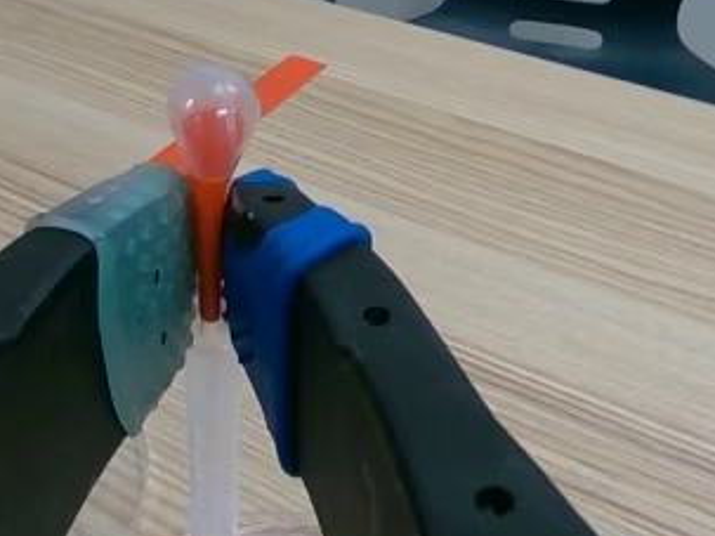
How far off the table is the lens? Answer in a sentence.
The lens's height over the table is 8.0 in.
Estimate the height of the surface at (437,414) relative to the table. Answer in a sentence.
Relative to the table, the height of the surface at (437,414) is 5.8 in.
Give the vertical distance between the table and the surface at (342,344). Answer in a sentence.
The surface at (342,344) is 5.7 in above the table.
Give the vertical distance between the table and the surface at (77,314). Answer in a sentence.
Relative to the table, the height of the surface at (77,314) is 5.4 in.
